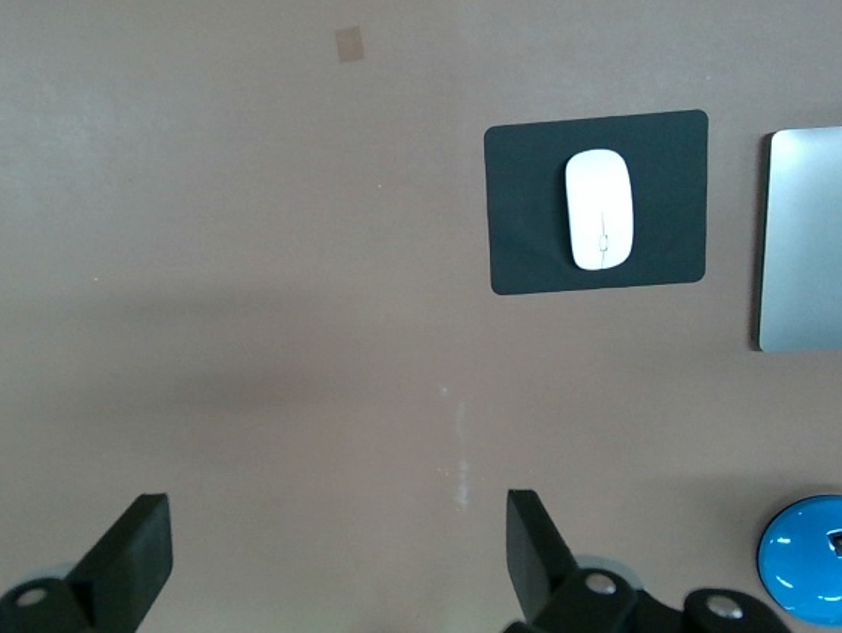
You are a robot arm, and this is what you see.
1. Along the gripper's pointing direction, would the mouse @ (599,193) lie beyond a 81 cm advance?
no
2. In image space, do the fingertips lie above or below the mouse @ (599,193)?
below
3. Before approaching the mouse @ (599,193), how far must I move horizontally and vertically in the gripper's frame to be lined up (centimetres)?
21.4 to the right; 11.6 up
